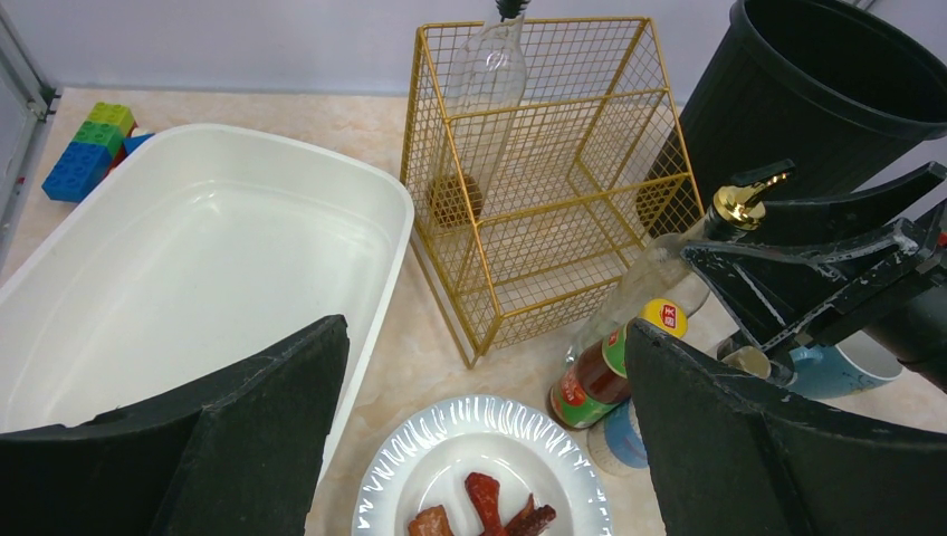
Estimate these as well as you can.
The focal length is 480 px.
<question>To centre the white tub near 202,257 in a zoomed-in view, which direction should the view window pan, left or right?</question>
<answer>left</answer>
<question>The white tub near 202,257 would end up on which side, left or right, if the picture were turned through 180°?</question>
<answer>right</answer>
